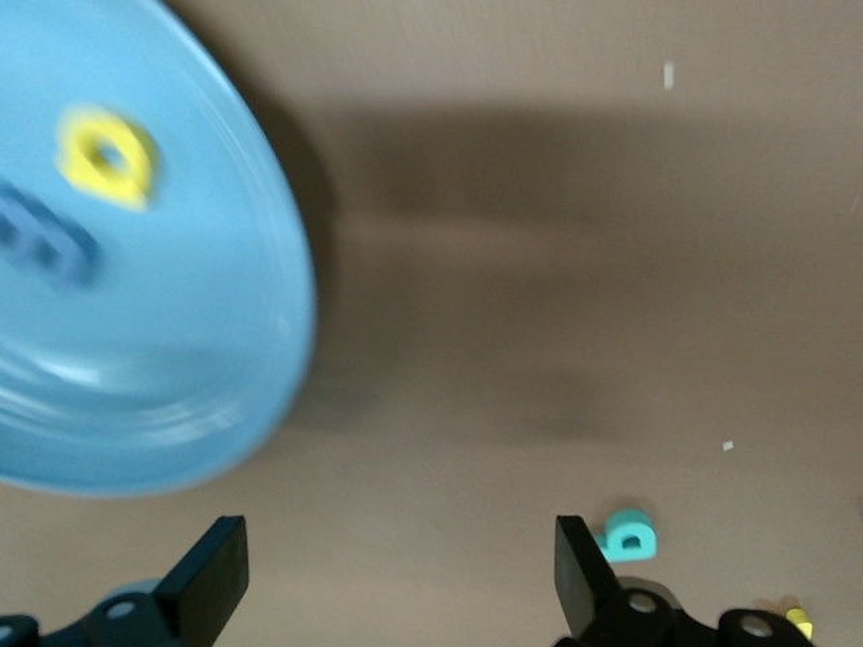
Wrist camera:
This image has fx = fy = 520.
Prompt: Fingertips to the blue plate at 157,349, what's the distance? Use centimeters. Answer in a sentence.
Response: Measured at the fingertips, my distance to the blue plate at 157,349 is 11 centimeters.

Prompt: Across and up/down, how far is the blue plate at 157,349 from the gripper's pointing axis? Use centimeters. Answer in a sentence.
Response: To line the gripper up with the blue plate at 157,349 in its own frame, it should move 9 centimeters to the left and 5 centimeters up.

